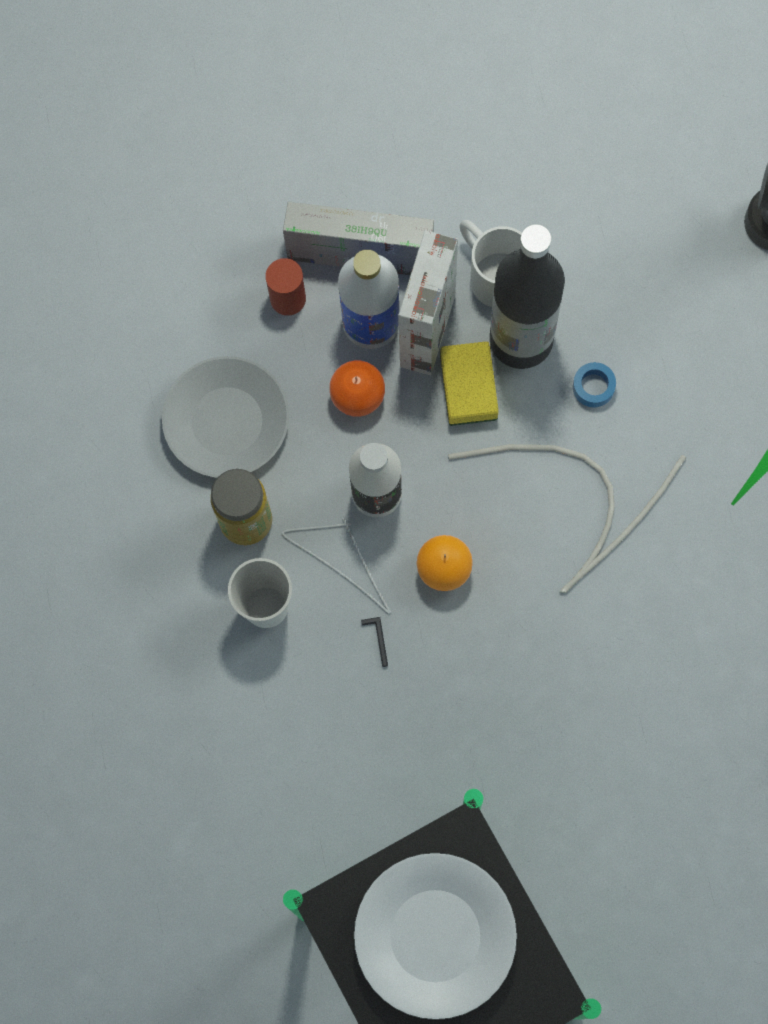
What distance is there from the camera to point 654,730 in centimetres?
216.1

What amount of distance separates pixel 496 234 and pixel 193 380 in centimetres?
39.3

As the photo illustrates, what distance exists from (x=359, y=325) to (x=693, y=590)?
0.487m

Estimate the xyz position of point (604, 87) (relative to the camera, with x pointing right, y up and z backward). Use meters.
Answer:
(0.270, 0.520, -2.364)

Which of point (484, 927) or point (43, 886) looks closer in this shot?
point (484, 927)

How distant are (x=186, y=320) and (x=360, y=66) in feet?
1.280

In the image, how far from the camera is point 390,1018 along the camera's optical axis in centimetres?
184.8

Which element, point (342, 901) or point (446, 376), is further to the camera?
point (446, 376)

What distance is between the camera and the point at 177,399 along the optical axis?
225.4 cm

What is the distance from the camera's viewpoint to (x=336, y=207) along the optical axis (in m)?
2.233

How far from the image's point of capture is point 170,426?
224.4 centimetres

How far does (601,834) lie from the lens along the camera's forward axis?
2.132 m

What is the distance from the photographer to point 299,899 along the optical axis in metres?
1.878

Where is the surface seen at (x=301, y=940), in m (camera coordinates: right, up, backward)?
(-0.090, -0.469, -2.109)

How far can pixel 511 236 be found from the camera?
2252mm

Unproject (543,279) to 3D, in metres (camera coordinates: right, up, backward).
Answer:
(0.170, 0.248, -2.058)

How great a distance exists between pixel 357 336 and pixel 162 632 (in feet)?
1.349

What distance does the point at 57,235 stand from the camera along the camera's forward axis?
2.327 metres

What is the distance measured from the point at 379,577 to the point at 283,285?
355 mm

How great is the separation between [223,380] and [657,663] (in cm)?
60.1

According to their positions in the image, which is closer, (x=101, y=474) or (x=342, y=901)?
(x=342, y=901)
